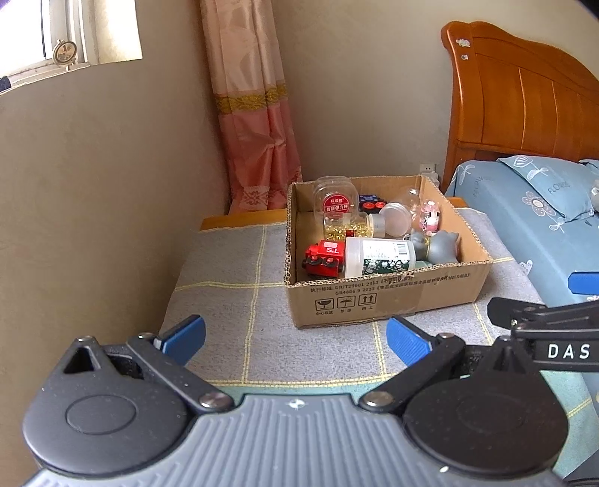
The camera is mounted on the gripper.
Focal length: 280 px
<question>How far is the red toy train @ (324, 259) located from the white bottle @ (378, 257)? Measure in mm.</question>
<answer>76</answer>
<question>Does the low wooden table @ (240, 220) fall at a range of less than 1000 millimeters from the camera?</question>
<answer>yes</answer>
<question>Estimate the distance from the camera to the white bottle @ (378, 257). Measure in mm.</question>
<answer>308</answer>
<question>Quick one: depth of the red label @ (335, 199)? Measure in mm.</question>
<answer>429</answer>
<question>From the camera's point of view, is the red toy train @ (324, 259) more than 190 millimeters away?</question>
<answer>yes</answer>
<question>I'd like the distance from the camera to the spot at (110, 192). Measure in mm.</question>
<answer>336</answer>
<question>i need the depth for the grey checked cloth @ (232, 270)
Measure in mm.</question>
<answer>421</answer>
